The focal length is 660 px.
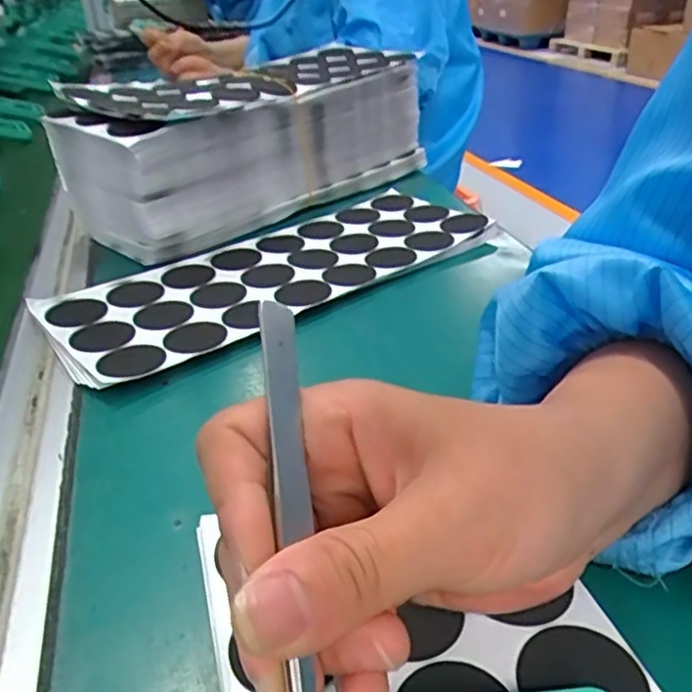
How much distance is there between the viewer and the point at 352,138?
56.6cm

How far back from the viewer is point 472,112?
3.377 ft

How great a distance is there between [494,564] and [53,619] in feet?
0.51

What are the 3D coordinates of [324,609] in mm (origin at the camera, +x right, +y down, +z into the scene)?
(-4, 54, 134)

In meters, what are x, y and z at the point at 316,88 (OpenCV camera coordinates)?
(-0.024, -0.204, 0.520)

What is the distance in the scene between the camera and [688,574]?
8.51 inches

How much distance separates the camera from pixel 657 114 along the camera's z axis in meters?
0.28

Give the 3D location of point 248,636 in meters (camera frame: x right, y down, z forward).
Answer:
(-0.019, 0.057, 0.128)

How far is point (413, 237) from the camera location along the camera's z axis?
47.8cm

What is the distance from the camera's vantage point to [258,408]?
0.532 ft

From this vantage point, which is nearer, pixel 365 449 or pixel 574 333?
pixel 365 449

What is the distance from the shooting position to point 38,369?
34.9 cm

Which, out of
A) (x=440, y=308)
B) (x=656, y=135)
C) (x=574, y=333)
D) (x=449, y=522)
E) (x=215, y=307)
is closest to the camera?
(x=449, y=522)

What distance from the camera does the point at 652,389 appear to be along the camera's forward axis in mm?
205

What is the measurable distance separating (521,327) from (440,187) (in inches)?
32.43

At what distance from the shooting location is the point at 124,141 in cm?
40.3

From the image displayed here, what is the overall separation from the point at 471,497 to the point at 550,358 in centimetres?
11.3

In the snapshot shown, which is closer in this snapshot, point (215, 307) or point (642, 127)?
point (642, 127)

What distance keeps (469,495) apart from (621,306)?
108mm

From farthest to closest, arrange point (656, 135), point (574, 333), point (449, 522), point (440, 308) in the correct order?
point (440, 308), point (656, 135), point (574, 333), point (449, 522)

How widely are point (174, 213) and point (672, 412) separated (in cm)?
34.9

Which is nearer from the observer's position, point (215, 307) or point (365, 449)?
point (365, 449)
